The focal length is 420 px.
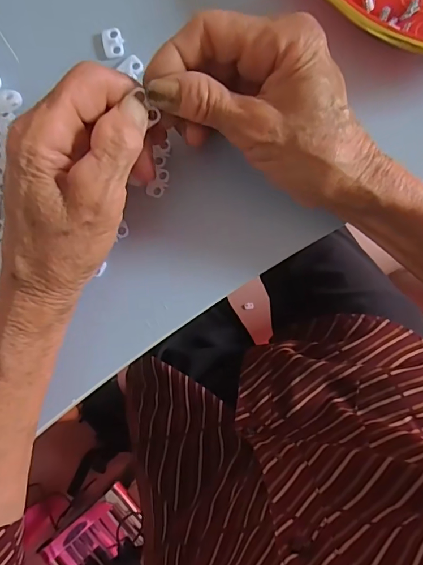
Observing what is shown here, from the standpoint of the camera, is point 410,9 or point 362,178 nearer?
point 362,178

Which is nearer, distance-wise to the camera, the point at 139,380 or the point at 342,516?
the point at 342,516

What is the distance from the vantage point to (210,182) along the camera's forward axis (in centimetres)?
26.0

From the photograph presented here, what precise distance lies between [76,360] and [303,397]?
0.726 ft

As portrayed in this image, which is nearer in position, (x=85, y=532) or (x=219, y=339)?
(x=219, y=339)

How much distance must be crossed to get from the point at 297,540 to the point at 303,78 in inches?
9.54

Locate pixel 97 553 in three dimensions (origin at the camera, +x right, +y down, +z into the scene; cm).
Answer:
(-20.5, 48.6, 76.0)

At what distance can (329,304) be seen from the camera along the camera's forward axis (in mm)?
444

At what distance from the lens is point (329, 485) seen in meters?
0.274

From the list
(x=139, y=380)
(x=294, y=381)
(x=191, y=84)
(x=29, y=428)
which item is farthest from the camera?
(x=139, y=380)

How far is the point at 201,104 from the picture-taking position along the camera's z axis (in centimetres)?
19.8

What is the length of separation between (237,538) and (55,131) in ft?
0.883

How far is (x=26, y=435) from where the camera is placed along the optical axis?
0.769 ft

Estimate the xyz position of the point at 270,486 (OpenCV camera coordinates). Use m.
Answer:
(0.039, 0.136, 0.282)

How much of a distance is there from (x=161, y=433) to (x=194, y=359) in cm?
8.1

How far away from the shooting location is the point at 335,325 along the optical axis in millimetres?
422

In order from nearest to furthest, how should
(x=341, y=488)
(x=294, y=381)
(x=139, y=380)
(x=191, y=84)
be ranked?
(x=191, y=84) → (x=341, y=488) → (x=294, y=381) → (x=139, y=380)

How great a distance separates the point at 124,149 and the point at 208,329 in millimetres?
306

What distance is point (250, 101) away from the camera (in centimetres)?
19.6

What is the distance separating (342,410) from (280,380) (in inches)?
2.37

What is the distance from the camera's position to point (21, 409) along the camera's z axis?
22.6cm

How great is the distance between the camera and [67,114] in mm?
189

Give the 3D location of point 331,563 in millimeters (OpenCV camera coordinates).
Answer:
(62, 144, 218)
